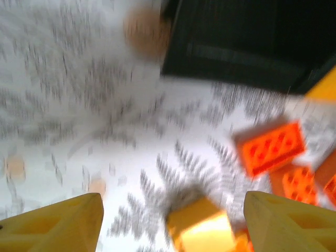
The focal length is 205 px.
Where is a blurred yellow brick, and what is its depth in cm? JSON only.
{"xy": [202, 231], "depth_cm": 14.5}
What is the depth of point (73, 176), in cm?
15.2
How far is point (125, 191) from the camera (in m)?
0.16
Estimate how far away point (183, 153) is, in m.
0.17
